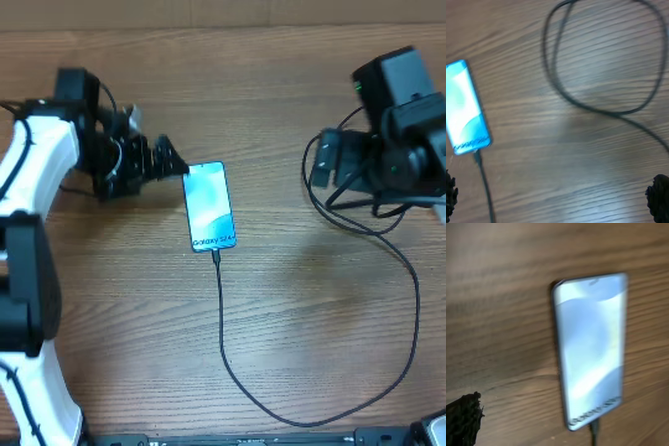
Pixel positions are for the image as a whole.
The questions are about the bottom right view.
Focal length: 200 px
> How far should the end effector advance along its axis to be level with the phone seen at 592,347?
~3.8 in
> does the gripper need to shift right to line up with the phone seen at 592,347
yes
